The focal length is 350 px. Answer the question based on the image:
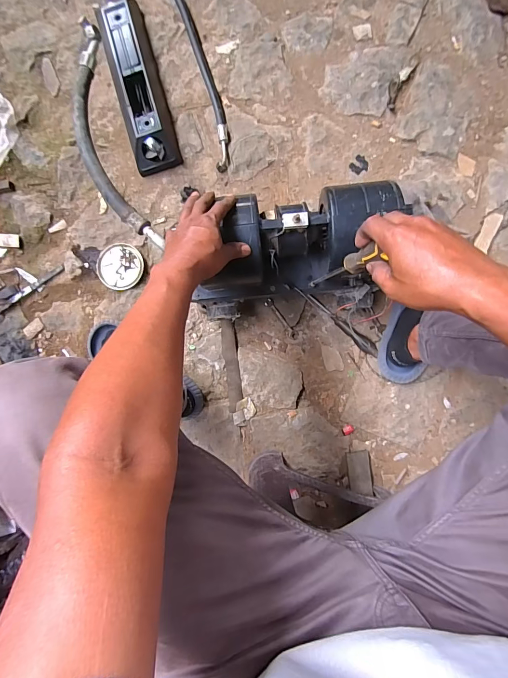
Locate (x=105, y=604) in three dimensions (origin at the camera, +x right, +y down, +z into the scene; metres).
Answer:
(-0.076, 0.135, 0.179)

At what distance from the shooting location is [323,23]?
0.787 metres

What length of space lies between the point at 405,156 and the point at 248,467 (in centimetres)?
77.5

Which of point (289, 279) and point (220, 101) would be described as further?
point (220, 101)

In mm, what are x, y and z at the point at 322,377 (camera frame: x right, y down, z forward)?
(153, 87, 788)

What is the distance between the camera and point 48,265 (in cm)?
82.4

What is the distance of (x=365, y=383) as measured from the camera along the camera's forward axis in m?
0.771

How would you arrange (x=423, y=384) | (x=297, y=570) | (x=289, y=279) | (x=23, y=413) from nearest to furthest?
(x=23, y=413) → (x=297, y=570) → (x=289, y=279) → (x=423, y=384)

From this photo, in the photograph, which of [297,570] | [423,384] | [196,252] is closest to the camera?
[297,570]

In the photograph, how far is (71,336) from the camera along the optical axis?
82.5 centimetres

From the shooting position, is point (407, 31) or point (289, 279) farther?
point (407, 31)

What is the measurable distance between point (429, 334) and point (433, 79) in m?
0.579

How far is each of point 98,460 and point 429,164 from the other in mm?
869

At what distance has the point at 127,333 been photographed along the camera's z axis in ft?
1.020

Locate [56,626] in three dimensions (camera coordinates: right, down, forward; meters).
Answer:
(-0.096, 0.140, 0.171)

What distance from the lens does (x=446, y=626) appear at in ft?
1.006

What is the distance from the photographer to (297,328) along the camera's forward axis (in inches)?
30.99

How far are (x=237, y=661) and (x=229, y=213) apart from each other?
19.83 inches

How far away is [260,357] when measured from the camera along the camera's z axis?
2.580 ft

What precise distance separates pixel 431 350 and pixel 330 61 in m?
0.676

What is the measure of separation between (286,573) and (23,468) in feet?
0.816

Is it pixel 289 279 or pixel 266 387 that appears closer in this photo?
pixel 289 279

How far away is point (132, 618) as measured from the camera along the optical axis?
0.182 metres
